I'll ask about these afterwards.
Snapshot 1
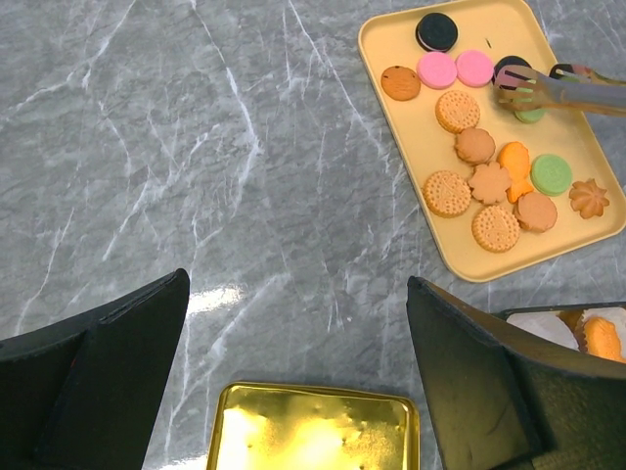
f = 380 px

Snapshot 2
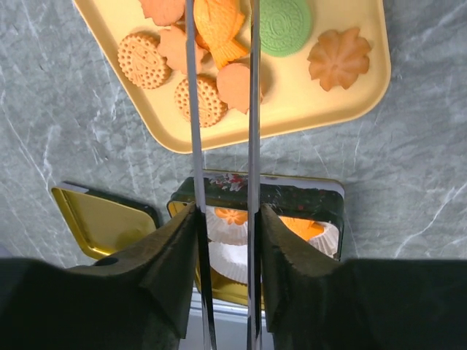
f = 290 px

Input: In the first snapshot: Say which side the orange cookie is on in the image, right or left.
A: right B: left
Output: A: right
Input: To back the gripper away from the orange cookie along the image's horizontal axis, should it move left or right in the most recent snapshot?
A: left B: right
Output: B: right
